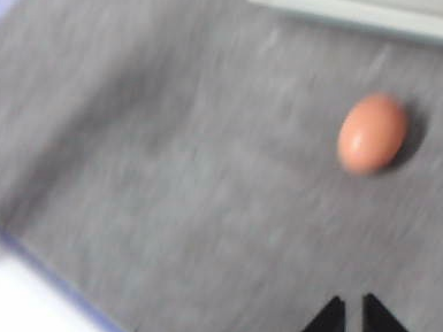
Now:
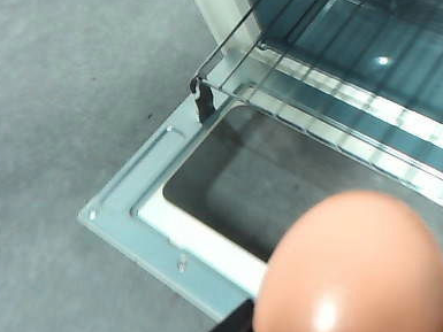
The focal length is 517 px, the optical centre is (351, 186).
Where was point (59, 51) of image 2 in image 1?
[138, 16]
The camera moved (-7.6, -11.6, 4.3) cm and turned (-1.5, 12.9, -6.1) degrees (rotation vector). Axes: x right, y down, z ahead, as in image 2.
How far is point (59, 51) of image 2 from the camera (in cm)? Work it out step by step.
Match in image 1: (138, 16)
Lens distortion: small
Corrected for the turn = (138, 16) rotated by (1.5, -12.9, 6.1) degrees = (6, -54)
Parallax in y = -54 - 51 = -105 px
Pixels from centre = -54 - 186 = -240 px
Depth = (focal length * move down - pixels from centre * move ahead) / parallax = (517 * (-11.6) - (-240) * 4.3) / (-105) = (-5997.2 - (-1032)) / (-105) = -4965.2 / (-105) = 47.3 cm
